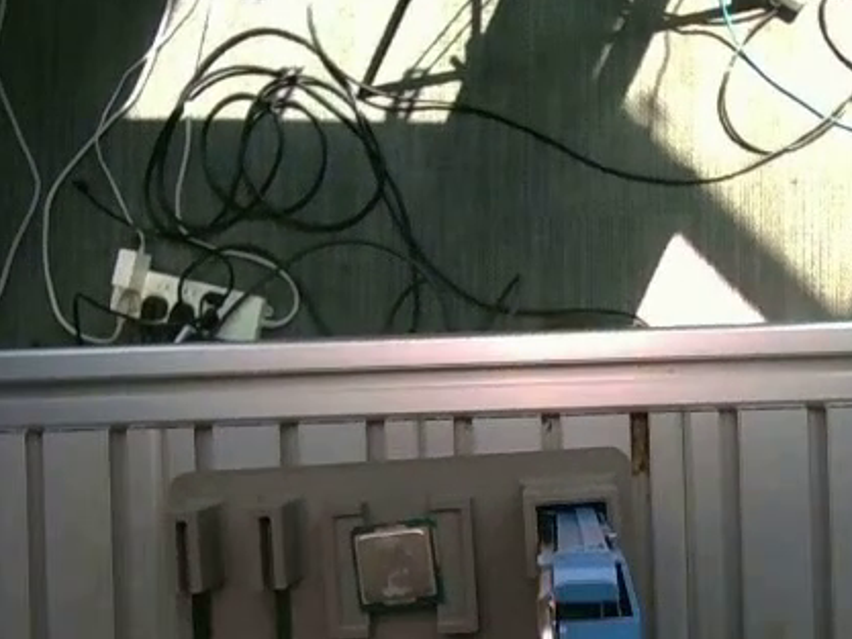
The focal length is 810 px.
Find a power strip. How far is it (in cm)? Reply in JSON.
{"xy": [148, 292], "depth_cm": 119.4}
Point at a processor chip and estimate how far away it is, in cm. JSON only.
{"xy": [397, 574], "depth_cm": 34.6}
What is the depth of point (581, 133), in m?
1.199
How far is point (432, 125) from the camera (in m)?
1.205
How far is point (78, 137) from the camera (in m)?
1.230
